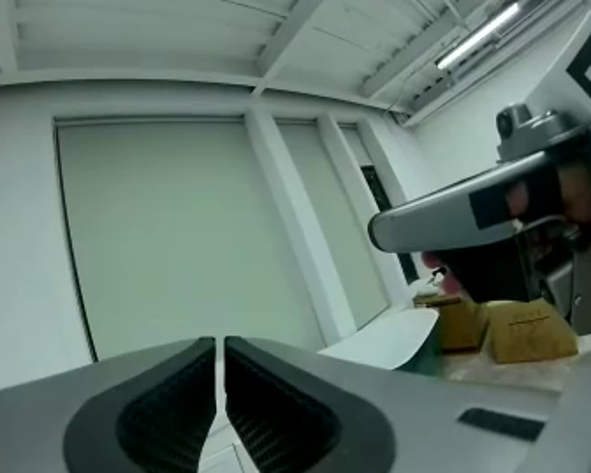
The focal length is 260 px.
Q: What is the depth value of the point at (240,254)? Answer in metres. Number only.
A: 1.83
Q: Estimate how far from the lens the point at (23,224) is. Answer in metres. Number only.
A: 0.86
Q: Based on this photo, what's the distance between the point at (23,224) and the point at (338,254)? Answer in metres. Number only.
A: 2.38
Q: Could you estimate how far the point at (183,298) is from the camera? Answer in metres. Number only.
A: 1.49
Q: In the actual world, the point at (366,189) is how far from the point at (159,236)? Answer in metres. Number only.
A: 2.11
